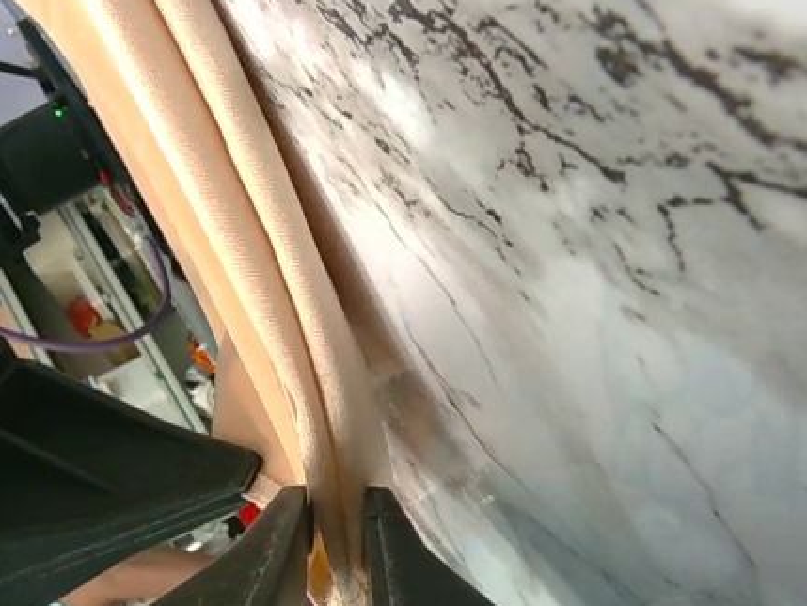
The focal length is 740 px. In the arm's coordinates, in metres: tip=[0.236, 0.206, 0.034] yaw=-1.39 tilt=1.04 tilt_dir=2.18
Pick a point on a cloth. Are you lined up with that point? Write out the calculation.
Cloth: at (130, 17)
Where the gripper would land, going straight down: (336, 502)
Gap right in the image ≈ -0.072 m
Gap up in the image ≈ 0.059 m
Image right, in the arm's axes = (cos(yaw), sin(yaw)) = (cos(-1.39), sin(-1.39)) = (0.180, -0.984)
Image up, in the arm's axes = (-sin(yaw), cos(yaw)) = (0.984, 0.180)
Move = gap right × image right + gap up × image up = -0.072 × (0.180, -0.984) + 0.059 × (0.984, 0.180) = (0.045, 0.081) m
Goal = tip + move = (0.236, 0.206) + (0.045, 0.081) = (0.281, 0.287) m
Distance to move = √(0.045² + 0.081²) = 0.093 m
Lined up (within 0.02 m)? 0.093 ≥ 0.02, so no
